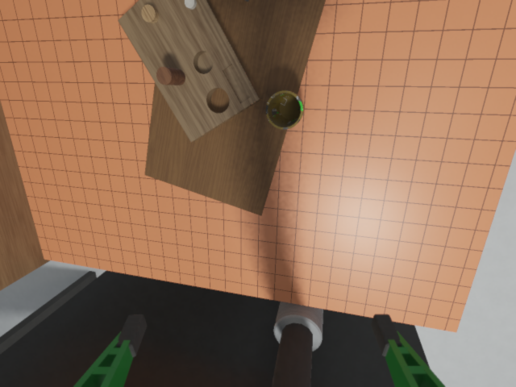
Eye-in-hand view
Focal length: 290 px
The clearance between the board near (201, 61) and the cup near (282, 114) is 0.023m.
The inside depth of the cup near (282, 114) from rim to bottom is 0.059m.
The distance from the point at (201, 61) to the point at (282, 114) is 0.144m.
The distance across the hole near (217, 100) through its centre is 0.036m.
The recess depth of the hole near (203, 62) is 0.015m.
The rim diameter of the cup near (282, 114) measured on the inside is 0.042m.
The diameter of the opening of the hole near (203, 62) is 0.030m.
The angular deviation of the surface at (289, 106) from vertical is 90 degrees.
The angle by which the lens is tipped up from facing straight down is 24 degrees.
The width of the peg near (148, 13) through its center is 0.021m.
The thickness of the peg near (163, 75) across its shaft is 0.023m.
